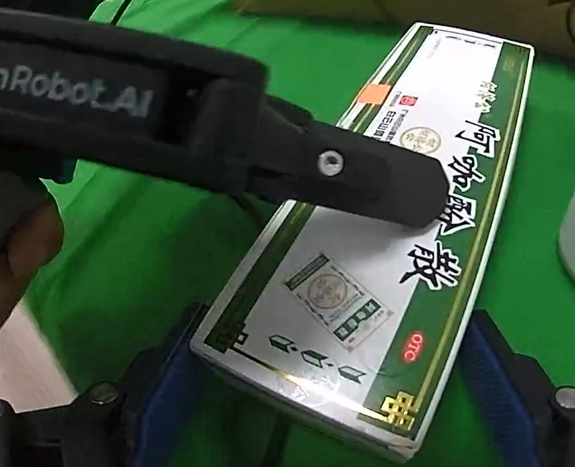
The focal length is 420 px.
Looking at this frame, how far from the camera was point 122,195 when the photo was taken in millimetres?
222

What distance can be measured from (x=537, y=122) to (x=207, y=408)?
7.95 inches

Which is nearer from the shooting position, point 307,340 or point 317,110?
point 307,340

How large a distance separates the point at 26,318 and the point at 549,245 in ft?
0.864

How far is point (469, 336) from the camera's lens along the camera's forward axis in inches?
4.04

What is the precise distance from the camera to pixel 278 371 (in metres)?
0.103

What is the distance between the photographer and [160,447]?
0.256 feet

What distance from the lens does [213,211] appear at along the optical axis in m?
0.198

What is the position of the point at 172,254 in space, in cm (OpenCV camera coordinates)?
(-5.5, 1.1, 19.2)

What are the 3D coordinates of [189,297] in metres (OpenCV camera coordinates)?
(-0.043, 0.028, 0.177)

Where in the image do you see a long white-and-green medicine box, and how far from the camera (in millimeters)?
[393,318], 104 millimeters

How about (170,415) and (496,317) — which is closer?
(170,415)

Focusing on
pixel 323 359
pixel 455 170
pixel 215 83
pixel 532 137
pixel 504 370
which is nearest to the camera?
pixel 215 83

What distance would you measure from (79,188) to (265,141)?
0.685ft

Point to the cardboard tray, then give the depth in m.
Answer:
(468, 3), 0.197 m

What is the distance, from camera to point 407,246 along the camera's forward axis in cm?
11.4

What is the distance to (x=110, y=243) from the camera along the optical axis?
0.206m

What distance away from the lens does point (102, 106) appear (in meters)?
0.052

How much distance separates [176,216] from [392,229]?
0.403 ft
